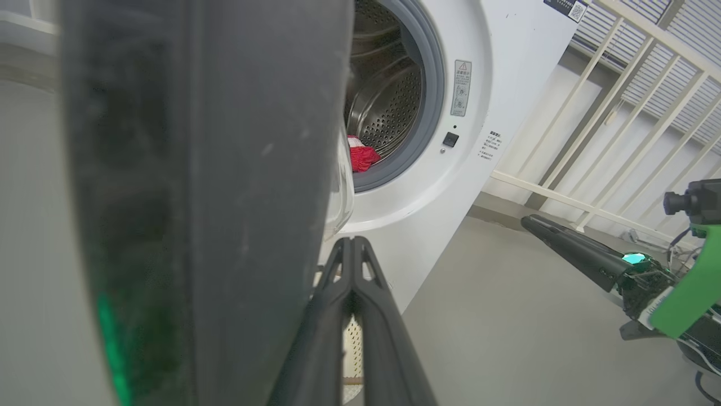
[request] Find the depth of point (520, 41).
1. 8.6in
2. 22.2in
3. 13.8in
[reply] 3
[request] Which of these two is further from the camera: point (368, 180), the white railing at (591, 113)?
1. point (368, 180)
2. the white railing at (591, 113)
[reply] 2
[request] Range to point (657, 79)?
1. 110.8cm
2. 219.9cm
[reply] 1
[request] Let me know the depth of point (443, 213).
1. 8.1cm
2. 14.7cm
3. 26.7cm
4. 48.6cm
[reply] 4
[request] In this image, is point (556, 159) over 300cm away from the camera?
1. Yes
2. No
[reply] 2
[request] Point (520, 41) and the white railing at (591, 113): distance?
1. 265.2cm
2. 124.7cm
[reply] 2
